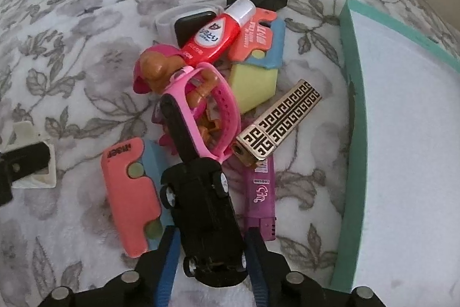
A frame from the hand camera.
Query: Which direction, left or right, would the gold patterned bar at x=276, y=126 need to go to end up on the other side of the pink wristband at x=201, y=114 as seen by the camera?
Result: left
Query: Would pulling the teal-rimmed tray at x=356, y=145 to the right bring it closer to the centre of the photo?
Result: no
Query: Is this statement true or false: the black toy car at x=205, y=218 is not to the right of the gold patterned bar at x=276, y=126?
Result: true
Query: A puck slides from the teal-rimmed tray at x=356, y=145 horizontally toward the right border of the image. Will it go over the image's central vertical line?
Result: no
